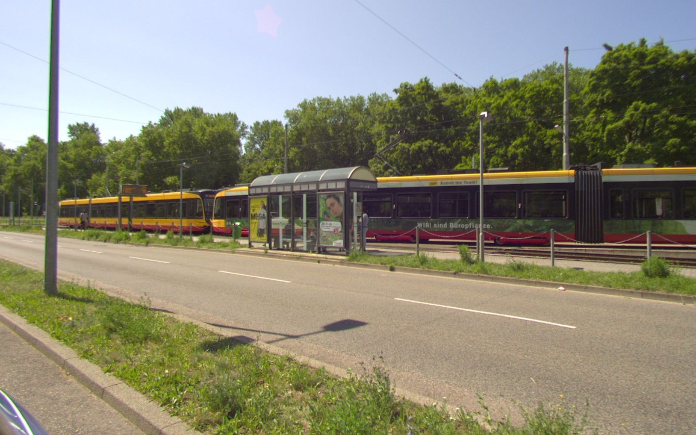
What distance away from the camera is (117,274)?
11132 millimetres

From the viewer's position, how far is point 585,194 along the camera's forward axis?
17716 millimetres

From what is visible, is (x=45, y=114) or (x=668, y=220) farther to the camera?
(x=668, y=220)

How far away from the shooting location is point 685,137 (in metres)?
35.5

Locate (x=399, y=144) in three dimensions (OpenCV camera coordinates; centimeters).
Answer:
(526, -711, 4260)

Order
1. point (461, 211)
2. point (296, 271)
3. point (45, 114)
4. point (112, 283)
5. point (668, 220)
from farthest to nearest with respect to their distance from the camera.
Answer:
1. point (461, 211)
2. point (668, 220)
3. point (296, 271)
4. point (112, 283)
5. point (45, 114)

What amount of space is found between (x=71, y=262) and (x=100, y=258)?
5.49 feet

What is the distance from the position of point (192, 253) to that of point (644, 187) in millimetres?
18868

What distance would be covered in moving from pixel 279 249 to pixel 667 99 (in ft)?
112

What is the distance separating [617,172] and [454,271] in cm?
1098

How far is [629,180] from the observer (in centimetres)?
1715

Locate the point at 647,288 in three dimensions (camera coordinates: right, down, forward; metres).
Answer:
(5.81, 1.33, 8.18)

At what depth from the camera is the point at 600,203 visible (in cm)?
1749

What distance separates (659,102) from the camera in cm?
3325

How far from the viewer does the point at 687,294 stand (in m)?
7.70

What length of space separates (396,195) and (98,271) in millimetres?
13362

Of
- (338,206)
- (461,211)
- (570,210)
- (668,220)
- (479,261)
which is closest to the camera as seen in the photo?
(479,261)

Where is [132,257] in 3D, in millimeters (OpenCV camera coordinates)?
(-8277, 1470, 16693)

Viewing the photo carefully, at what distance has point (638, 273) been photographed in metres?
8.96

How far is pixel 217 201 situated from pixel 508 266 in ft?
79.8

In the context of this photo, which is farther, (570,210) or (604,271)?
(570,210)

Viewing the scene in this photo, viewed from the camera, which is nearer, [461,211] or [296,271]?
[296,271]

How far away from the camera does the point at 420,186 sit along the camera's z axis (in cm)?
2080
